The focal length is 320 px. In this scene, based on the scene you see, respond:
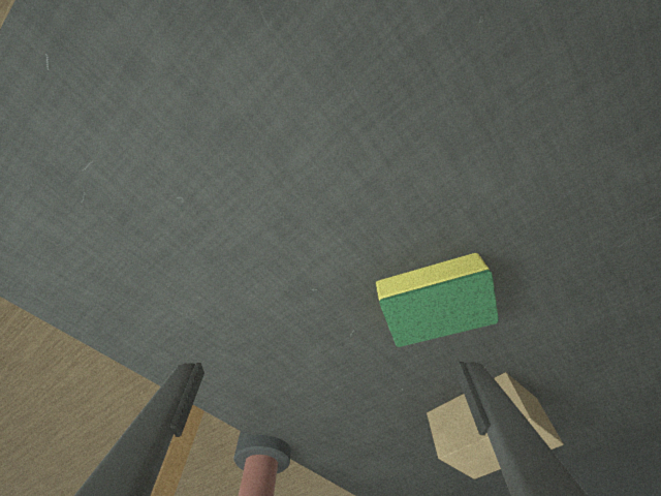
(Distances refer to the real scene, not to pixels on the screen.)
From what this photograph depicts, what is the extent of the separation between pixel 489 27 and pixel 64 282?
45.6cm

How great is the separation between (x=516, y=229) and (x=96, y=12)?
0.377 m

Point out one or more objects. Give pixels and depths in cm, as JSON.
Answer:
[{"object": "box", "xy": [466, 439], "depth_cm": 40.0}, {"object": "sponge", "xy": [438, 300], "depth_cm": 30.6}]

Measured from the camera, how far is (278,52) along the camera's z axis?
22.9 centimetres

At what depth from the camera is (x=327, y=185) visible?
0.282 meters

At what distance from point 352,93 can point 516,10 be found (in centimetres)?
12.0

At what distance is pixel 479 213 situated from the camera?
29.5 cm

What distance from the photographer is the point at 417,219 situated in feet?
0.981

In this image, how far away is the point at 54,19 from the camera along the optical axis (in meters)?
0.220

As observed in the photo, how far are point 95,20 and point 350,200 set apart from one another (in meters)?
0.225

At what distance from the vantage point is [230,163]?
0.894 ft

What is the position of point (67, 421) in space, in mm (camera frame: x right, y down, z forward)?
(-1659, 1092, 2009)

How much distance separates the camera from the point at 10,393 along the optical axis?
1859 millimetres

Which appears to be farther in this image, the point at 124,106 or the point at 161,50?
the point at 124,106

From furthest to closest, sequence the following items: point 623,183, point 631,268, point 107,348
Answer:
point 107,348
point 631,268
point 623,183

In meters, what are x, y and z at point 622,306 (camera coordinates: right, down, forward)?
(0.324, 0.065, 0.354)

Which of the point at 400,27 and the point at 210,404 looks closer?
the point at 400,27

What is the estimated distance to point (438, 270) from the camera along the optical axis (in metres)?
0.315
